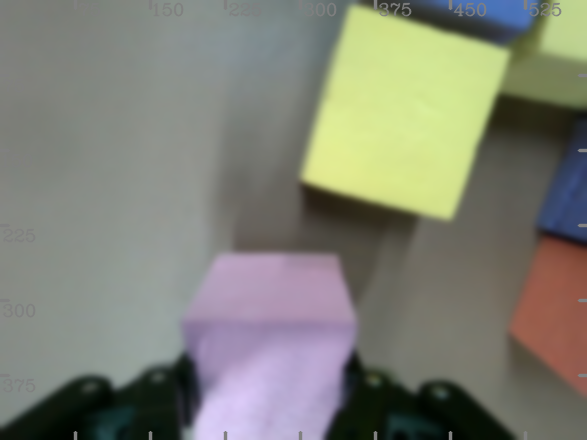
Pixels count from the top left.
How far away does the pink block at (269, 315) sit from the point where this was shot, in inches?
4.7 in.
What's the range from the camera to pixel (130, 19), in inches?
6.7 in.
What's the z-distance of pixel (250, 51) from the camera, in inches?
6.9 in.
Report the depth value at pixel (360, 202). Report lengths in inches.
7.4 in.
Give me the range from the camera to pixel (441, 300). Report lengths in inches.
7.9 in.
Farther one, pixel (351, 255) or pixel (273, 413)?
Pixel (351, 255).
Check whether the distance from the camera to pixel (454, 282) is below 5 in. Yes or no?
No.
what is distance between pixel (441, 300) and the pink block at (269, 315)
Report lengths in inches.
4.8 in.
